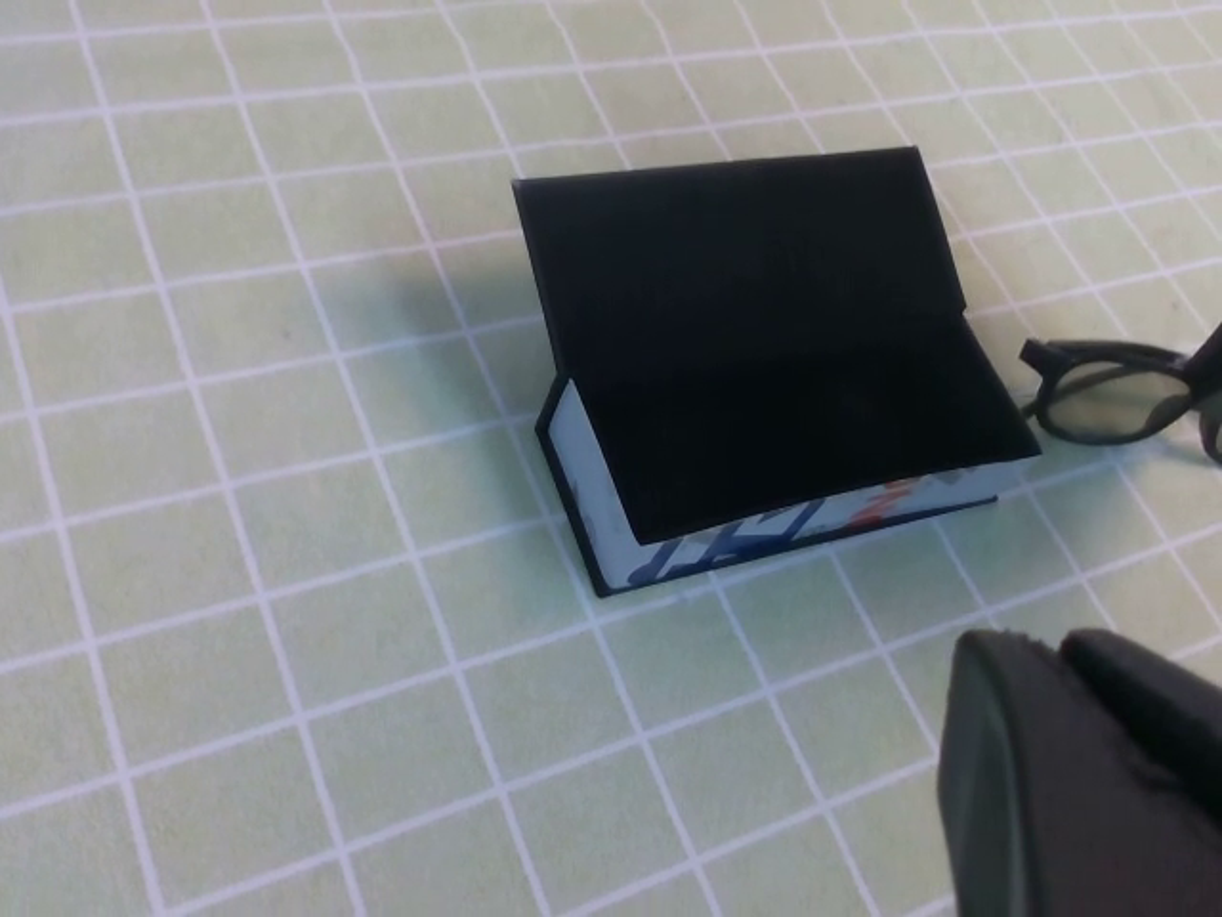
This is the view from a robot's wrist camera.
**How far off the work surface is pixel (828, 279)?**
4.9 cm

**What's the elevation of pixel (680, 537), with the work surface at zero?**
3.5 cm

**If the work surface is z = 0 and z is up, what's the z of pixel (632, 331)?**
4.6 cm

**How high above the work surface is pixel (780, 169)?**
6.1 cm

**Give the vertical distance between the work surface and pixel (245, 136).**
0.0 cm

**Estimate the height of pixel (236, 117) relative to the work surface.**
0.0 cm

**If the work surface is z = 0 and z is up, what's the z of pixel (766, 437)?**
3.8 cm

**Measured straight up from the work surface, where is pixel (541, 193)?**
6.0 cm

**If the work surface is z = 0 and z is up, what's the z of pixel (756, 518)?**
3.4 cm

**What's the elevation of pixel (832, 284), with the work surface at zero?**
4.8 cm

